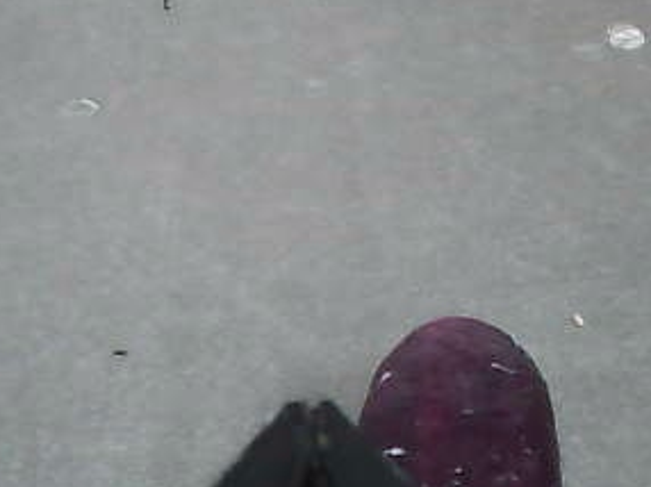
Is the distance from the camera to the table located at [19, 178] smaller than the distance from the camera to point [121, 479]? Nope.
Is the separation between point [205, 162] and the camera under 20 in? Yep.
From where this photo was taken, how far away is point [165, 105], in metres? About 0.408 m.
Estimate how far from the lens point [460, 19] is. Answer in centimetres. Somewhere near 45.7 cm.
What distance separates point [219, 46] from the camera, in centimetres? It's roughly 44.8 cm from the lens.
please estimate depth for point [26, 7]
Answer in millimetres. About 490 mm.
